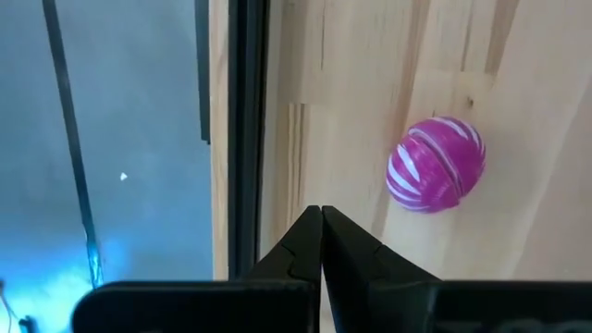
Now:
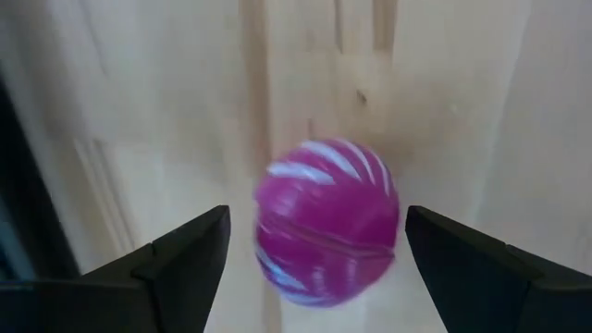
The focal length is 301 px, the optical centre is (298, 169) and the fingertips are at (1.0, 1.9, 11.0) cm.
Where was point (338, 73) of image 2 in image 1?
[457, 85]
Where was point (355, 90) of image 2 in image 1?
[467, 96]
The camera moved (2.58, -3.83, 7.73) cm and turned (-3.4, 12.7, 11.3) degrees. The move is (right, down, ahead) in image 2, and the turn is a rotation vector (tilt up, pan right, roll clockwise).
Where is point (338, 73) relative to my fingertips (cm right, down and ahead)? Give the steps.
Same point in image 1: (457, 85)
Lens distortion: small, but the shift is too small to rely on once the turn is undone
Depth by eye: about 10.0 cm
Right of the camera = (x - centre x) * depth / focal length = (338 - 298) * 10.0 / 301 = 1.3 cm
Down from the camera = (y - centre y) * depth / focal length = (73 - 169) * 10.0 / 301 = -3.2 cm
Offset = (right, down, depth) - fingertips = (1.3, -3.2, 10.0) - (1.0, 1.9, 11.0) = (0.3, -5.1, -1.0) cm
Would the fingertips close on that exact spot? no
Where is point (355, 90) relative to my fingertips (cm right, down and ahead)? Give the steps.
Same point in image 1: (467, 96)
Lens distortion: small
With the camera's turn undone = (467, 96) rotated by (3.4, -12.7, -11.3) degrees = (373, 61)
Shift in y = 61 - 90 = -29 px
Pixels from centre = 61 - 169 = -108 px
Depth = (focal length * move down - pixels from centre * move ahead) / shift = (301 * (-3.83) - (-108) * 7.73) / (-29) = (-1152.83 - (-834.84)) / (-29) = -317.99 / (-29) = 11.0 cm
Right of the camera = (x - centre x) * depth / focal length = (355 - 298) * 11.0 / 301 = 2.1 cm
Down from the camera = (y - centre y) * depth / focal length = (90 - 169) * 11.0 / 301 = -2.9 cm
Offset = (right, down, depth) - fingertips = (2.1, -2.9, 11.0) - (1.0, 1.9, 11.0) = (1.1, -4.8, 0.0) cm
Would the fingertips close on that exact spot? no
